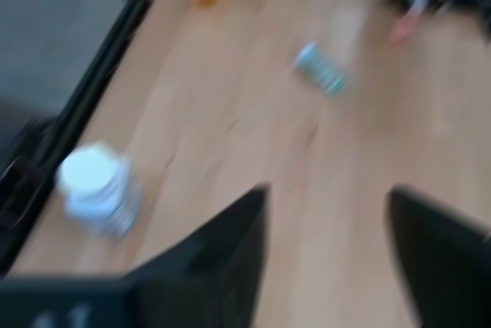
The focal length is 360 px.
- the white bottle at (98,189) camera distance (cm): 26
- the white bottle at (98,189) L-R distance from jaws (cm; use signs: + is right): -15
